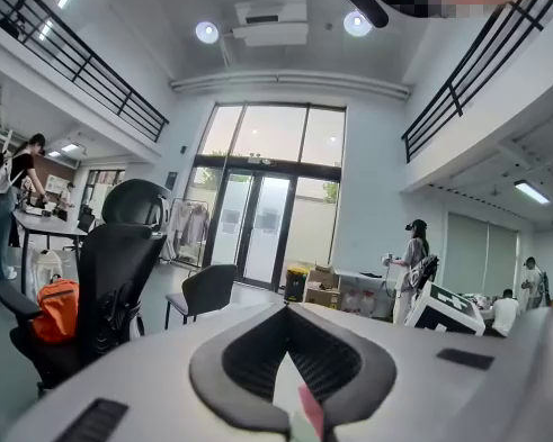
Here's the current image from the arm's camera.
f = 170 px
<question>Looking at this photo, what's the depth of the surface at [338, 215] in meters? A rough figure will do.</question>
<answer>about 3.1 m</answer>
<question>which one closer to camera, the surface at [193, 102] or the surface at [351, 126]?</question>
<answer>the surface at [351, 126]</answer>
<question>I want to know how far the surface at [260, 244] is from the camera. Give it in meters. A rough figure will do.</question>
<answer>about 3.5 m</answer>
